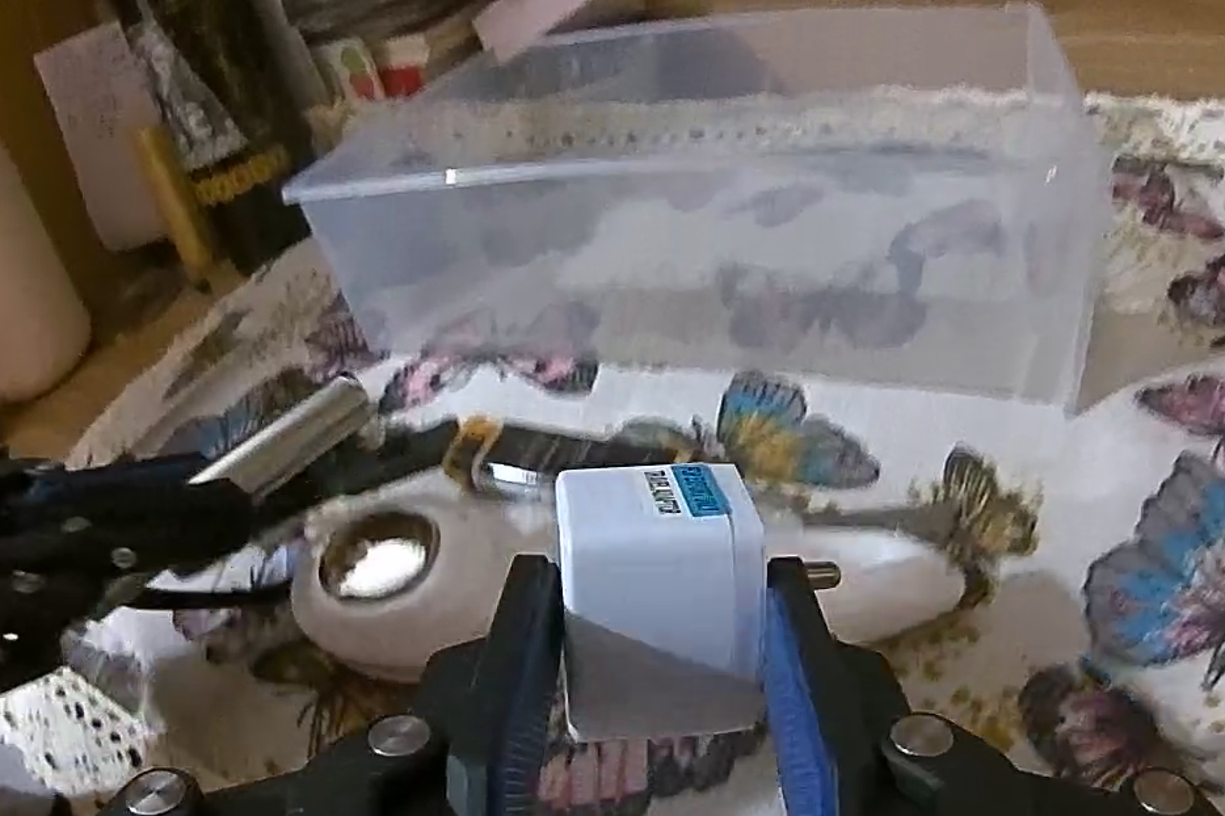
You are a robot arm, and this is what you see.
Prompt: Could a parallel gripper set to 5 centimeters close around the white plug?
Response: Yes

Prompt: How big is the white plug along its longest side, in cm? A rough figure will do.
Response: Roughly 4 centimeters

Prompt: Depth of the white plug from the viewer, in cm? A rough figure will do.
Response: Roughly 11 centimeters

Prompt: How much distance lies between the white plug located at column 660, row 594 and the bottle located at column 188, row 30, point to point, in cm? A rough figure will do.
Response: Roughly 38 centimeters

